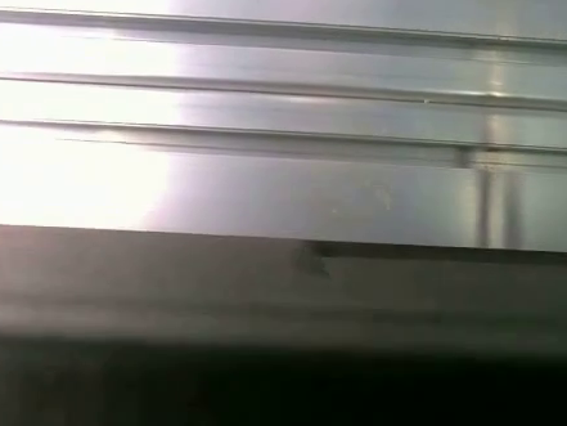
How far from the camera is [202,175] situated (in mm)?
202

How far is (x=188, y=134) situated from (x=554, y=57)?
0.462 feet

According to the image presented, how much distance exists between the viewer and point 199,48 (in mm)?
192

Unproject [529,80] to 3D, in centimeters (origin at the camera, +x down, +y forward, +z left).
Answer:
(-5.0, 18.8, -9.2)

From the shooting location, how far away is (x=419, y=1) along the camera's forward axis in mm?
188

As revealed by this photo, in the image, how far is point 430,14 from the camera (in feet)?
0.617

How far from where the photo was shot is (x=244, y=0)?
0.190 m

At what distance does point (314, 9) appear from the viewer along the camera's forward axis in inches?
7.45

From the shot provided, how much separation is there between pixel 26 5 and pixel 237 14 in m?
0.077

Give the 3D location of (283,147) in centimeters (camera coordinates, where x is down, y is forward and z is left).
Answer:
(-2.5, 20.0, 0.0)

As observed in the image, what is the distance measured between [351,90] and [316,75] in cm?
1.4

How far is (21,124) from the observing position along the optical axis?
0.651 feet

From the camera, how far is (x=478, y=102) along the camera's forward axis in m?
0.192

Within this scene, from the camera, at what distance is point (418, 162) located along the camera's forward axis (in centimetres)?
19.9

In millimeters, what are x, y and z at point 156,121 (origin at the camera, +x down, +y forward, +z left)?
(-34, 197, 48)

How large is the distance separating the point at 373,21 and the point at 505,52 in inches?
2.00

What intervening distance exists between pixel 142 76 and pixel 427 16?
10.8 cm

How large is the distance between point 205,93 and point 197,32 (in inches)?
0.86
